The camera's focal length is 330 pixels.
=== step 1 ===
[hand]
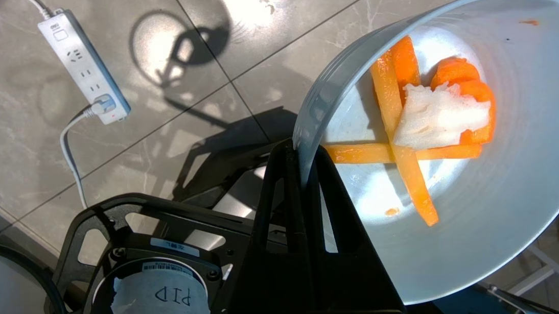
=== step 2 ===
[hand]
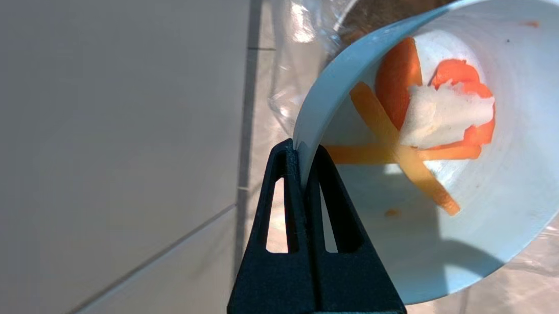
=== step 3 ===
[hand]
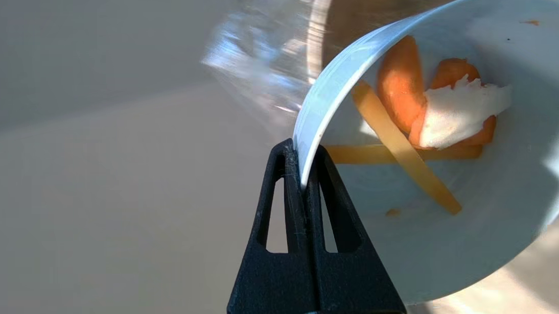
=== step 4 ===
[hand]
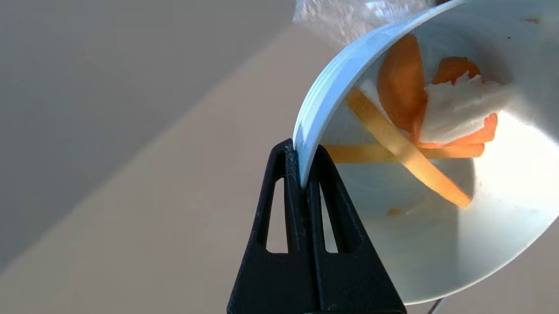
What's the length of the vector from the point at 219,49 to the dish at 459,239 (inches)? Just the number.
9.3
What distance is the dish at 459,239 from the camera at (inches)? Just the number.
6.2
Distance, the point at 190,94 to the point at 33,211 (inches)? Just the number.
5.6
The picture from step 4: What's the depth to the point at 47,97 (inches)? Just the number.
9.6
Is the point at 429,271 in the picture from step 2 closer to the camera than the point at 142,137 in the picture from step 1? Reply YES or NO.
YES.
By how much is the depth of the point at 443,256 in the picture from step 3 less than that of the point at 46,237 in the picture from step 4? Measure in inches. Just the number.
2.7
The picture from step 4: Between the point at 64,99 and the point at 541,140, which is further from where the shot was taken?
point at 64,99
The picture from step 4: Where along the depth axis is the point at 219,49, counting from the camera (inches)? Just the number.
11.7
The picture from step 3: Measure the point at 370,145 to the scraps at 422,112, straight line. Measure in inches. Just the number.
1.1
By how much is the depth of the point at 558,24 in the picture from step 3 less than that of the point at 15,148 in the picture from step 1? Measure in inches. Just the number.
22.7
